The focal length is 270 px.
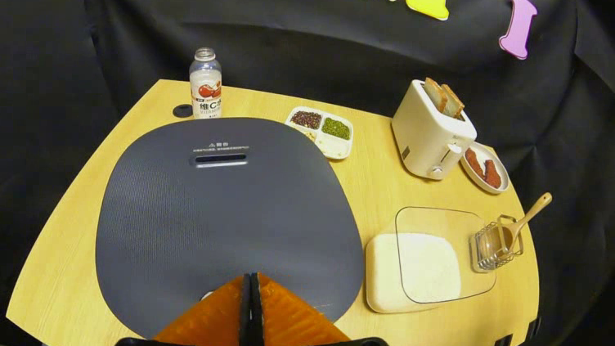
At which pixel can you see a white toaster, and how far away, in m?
(429, 132), 0.463 m

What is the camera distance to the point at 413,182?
524mm

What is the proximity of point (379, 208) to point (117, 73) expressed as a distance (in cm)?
85.5

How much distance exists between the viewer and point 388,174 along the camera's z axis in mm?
522

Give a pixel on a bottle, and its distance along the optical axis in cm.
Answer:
(205, 84), 41.3 cm

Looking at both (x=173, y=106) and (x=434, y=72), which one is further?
(x=434, y=72)

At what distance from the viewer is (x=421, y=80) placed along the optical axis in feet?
2.271

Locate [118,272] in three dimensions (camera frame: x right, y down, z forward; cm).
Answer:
(-11.9, 7.7, 12.6)

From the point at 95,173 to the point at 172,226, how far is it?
1.191ft

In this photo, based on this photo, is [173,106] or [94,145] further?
[94,145]

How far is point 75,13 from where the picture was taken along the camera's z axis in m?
0.359

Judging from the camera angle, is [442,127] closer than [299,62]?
Yes

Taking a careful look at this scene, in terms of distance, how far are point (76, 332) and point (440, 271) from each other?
564 mm

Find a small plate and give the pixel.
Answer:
[484, 167]

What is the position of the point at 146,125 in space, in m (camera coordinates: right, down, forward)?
(-0.343, -0.118, 0.478)

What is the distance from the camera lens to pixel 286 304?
0.105 m

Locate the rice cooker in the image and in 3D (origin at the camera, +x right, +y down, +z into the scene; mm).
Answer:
(229, 214), at (-55, 34, 178)

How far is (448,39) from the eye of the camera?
57.4cm

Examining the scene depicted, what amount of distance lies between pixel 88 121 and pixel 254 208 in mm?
816

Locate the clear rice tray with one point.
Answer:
(429, 264)

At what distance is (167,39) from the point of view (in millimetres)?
555

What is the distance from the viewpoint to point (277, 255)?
0.167 m

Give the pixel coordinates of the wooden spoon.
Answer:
[530,213]
